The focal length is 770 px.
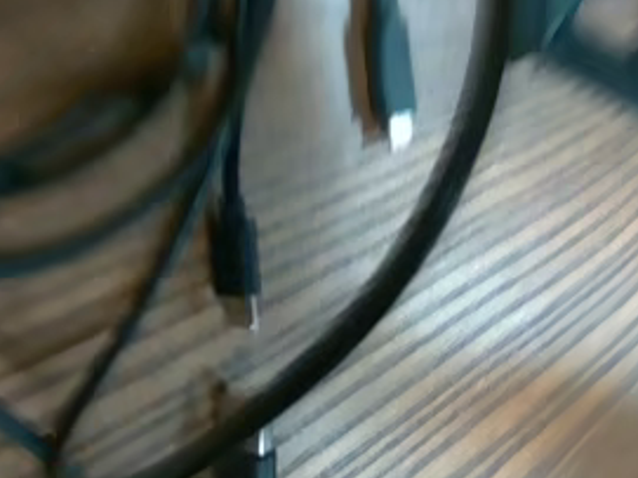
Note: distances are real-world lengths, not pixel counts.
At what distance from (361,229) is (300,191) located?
0.022 meters

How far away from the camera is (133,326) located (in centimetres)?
15.2

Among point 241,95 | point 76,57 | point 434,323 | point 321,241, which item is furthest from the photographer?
point 434,323

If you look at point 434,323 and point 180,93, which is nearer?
point 180,93

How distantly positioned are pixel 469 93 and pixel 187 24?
0.086 meters

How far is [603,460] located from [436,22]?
19.3 cm

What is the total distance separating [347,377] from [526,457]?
0.098 metres

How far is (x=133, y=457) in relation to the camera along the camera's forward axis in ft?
0.514

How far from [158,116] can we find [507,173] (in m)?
0.112

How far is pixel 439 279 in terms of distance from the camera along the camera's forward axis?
8.23 inches

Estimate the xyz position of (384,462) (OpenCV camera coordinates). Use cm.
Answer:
(1.8, 6.1, 20.7)

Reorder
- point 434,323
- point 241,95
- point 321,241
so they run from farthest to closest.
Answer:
point 434,323, point 321,241, point 241,95

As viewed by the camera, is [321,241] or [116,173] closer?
[116,173]

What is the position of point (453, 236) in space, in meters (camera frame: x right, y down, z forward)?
(0.038, -0.001, 0.210)

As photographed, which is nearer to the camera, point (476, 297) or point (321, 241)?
point (321, 241)

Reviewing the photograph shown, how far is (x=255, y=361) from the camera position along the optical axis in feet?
0.565

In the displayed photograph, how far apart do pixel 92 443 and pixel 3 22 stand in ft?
0.255

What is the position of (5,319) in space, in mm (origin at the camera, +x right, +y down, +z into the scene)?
(-53, 14, 137)

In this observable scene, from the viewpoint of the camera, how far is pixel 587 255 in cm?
25.8

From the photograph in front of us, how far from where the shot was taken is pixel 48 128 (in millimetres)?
136

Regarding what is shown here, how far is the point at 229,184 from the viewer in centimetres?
16.1

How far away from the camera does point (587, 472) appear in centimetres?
28.5

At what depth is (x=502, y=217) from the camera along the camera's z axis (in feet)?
0.732
